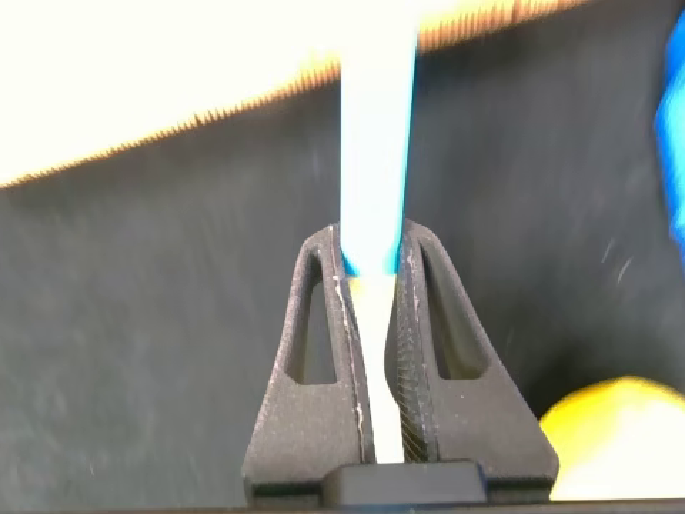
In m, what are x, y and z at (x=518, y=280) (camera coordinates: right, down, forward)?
(0.080, 0.011, 0.213)

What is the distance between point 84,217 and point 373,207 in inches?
6.39

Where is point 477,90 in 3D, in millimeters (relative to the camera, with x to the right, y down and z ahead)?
(59, -73, 202)

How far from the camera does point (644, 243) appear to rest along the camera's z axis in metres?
0.210

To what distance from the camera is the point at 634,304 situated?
0.705 ft

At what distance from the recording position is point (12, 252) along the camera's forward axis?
211 mm

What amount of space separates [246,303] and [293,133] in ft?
0.266

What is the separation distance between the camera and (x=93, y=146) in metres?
0.192

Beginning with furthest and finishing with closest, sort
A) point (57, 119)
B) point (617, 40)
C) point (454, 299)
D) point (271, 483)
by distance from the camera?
point (617, 40) → point (57, 119) → point (454, 299) → point (271, 483)

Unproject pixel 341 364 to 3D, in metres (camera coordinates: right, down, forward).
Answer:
(0.000, 0.020, 0.088)

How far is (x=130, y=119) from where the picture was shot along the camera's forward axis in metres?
0.181

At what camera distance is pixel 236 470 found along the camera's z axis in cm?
22.6

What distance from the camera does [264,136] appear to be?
20.5cm

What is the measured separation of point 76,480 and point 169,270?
119 mm

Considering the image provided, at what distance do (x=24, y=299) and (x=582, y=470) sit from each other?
0.840 ft

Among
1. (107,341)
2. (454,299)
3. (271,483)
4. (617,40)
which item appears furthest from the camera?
(107,341)

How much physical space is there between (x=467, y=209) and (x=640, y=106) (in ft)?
0.278

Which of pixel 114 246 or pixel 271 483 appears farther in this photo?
pixel 114 246

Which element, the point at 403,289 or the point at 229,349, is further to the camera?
the point at 229,349

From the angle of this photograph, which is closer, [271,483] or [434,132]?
[271,483]

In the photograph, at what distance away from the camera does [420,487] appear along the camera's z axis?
62mm

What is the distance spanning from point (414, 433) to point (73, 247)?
195 millimetres

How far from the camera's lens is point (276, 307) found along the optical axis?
216mm
